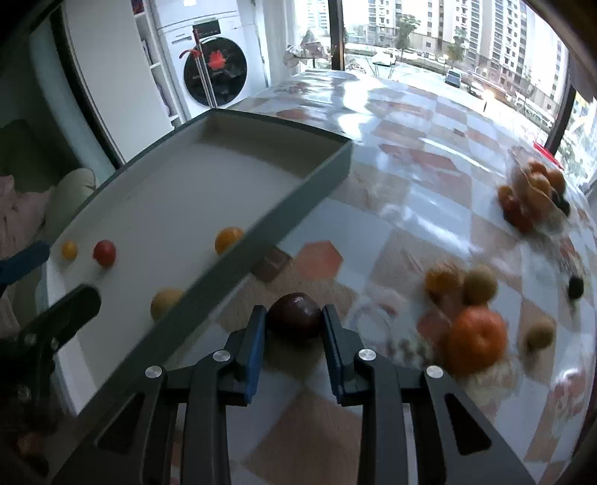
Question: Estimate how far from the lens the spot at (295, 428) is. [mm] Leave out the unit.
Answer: 97

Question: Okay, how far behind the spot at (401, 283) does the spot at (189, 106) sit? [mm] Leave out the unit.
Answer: 889

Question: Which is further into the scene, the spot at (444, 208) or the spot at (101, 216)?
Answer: spot at (101, 216)

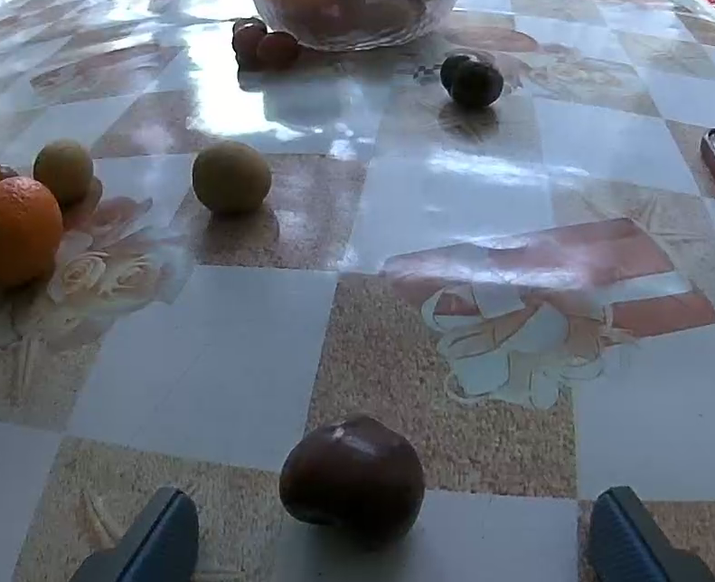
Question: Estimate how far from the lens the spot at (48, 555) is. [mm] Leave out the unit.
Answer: 110

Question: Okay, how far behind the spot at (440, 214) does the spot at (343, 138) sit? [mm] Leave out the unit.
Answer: 36

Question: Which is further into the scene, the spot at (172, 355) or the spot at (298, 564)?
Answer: spot at (172, 355)

